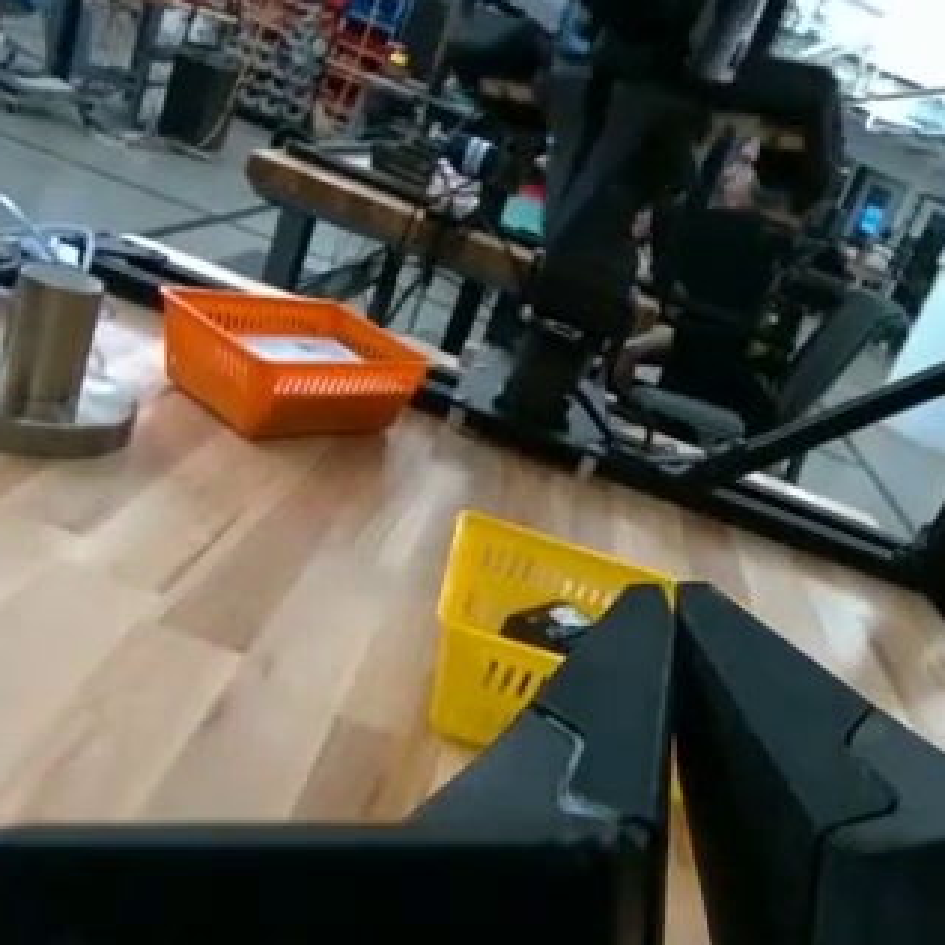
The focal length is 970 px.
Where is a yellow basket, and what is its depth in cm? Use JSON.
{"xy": [517, 567], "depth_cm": 49.1}
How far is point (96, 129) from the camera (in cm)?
478.4
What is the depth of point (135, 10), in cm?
440.3
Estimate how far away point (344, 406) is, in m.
0.645
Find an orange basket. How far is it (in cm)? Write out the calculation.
Position in the image: (272, 397)
Edge pixels: (168, 358), (417, 381)
Size in pixels = √((417 - 168)² + (381 - 358)²) = 250 px
Real size ≈ 16.2 cm
Distance from the camera = focal length · real size / size in pixels = 970 · 16.2 / 250 = 62.9 cm
